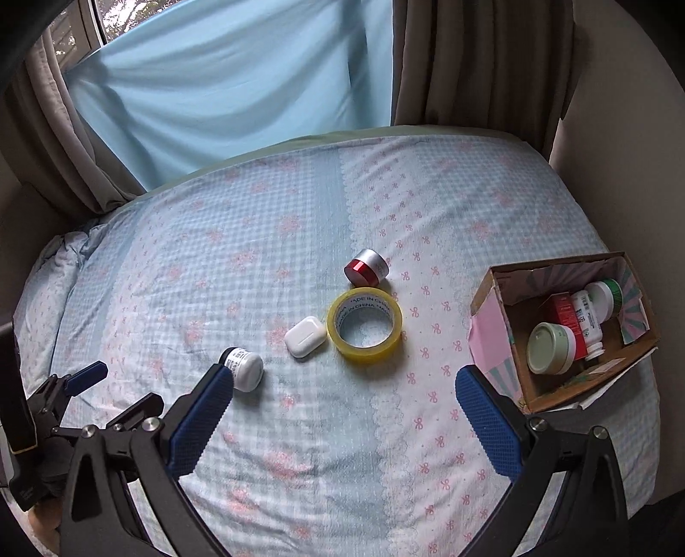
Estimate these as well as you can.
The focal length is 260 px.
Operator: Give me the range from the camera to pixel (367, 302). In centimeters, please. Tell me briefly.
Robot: The depth at pixel (367, 302) is 36.3cm.
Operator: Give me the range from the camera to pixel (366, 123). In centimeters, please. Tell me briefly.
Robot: The depth at pixel (366, 123) is 78.9cm.
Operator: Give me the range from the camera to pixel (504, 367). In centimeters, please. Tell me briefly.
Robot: The depth at pixel (504, 367) is 22.7cm.
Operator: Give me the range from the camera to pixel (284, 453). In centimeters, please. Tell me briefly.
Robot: The depth at pixel (284, 453) is 28.4cm.
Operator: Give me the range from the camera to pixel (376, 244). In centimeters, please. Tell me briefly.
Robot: The depth at pixel (376, 244) is 42.8cm.
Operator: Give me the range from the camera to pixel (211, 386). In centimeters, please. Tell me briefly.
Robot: The depth at pixel (211, 386) is 8.7cm.
